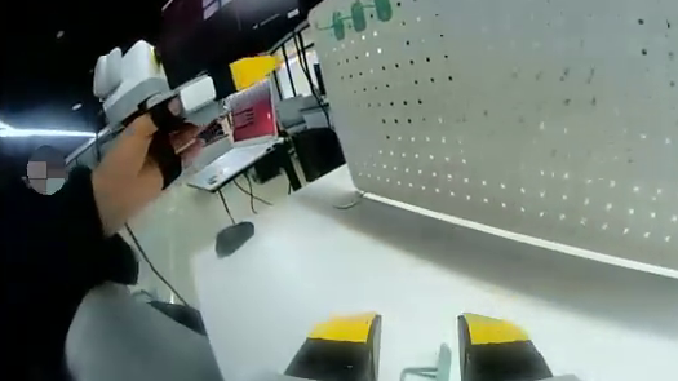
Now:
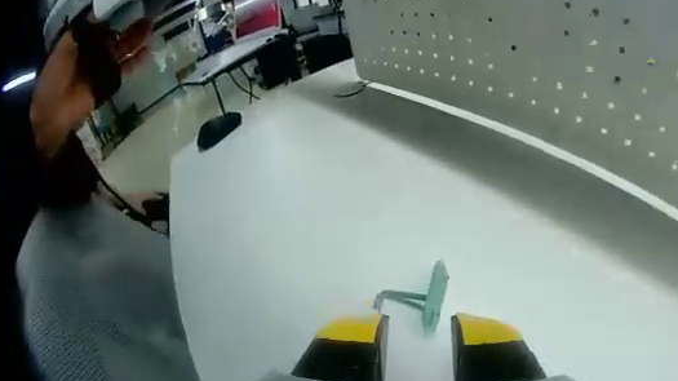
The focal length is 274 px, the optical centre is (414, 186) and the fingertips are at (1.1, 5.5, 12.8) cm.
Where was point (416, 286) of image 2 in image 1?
[427, 362]
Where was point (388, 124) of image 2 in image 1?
[387, 234]
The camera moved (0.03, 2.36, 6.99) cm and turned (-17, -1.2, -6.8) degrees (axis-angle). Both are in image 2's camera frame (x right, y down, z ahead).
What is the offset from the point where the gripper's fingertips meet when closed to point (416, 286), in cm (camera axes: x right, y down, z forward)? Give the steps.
Match in image 1: (427, 362)
Lens distortion: too large to triangulate
Depth ≈ 17.3 cm
Right of the camera ≈ 0.1 cm
Down from the camera ≈ 6.6 cm
Offset = (right, down, depth) − fingertips = (0.1, 6.6, 17.3) − (1.1, 5.5, 12.8) = (-1.0, 1.1, 4.5) cm
Between the fingers? no
